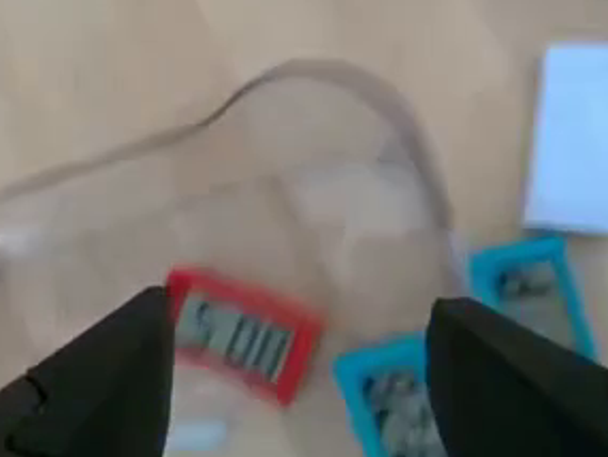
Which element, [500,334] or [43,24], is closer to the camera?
[500,334]

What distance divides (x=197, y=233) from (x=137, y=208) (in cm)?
3.0

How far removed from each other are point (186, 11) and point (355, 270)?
128 mm

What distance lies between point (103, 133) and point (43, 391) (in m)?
0.242

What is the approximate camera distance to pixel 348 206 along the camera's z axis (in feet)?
0.884

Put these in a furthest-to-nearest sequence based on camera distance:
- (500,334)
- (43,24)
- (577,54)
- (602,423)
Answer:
(43,24) → (577,54) → (500,334) → (602,423)

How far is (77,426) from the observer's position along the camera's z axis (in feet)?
0.202

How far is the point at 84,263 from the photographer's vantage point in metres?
0.299

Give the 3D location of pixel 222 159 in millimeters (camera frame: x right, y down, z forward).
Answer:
(-34, -29, 282)

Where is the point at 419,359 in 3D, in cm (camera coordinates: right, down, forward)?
(4.1, 4.7, 25.8)

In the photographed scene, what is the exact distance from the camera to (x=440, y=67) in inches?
10.23

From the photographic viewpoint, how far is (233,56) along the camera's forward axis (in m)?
0.279

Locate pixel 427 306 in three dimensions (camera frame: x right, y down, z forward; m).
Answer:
(0.045, 0.029, 0.263)

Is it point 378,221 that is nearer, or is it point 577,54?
point 577,54

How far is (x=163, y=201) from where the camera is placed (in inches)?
11.36

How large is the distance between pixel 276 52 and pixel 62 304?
5.69 inches

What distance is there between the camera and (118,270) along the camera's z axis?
0.294m

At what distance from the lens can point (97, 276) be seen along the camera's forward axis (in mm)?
297

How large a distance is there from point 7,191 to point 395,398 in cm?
19.3

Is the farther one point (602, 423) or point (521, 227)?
point (521, 227)

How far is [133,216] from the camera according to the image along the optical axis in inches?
11.50

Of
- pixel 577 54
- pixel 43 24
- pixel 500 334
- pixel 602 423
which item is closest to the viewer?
pixel 602 423

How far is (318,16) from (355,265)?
0.099 meters
